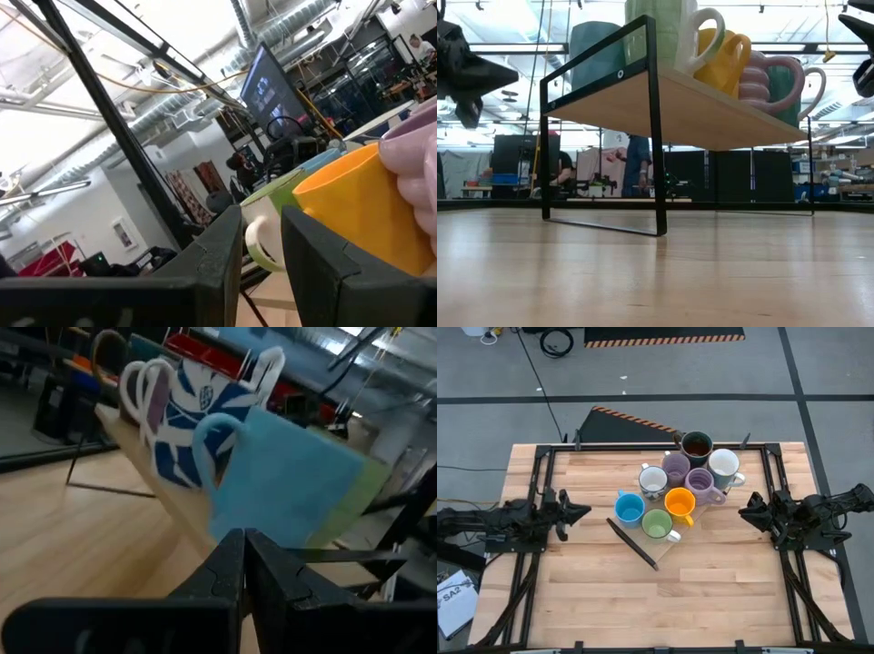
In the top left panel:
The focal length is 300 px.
how far away is the point at [61, 77] from the camera in this shot
Answer: 3.56 metres.
Guess how far the point at [266, 102] is from the lens.
Answer: 1.38 metres.
How much farther from the viewer is the point at [246, 218] than the orange mug at [358, 204]?
Answer: 0.10 metres.
Does the camera see the point at [228, 90] from a shorter distance than the point at [434, 235]? True or false?
Answer: False.
Range to the point at [76, 231]?
Answer: 5.36 metres.
Give the depth of the point at [104, 163] relative to the camera.
Answer: 5.63 metres.
What's the straight distance from the orange mug at [358, 204] over to the point at [228, 90]?
Answer: 4.83 metres.
Roughly how far is the point at [61, 77] from the point at [266, 102] in the actual scene?
Answer: 3.08 metres.
